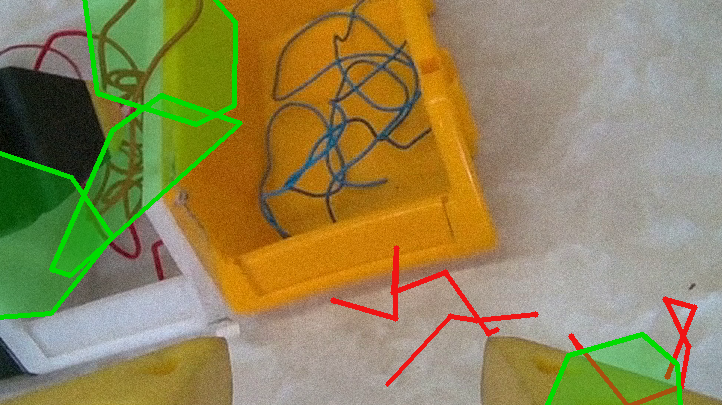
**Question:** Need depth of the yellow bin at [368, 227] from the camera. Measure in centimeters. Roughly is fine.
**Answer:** 24cm

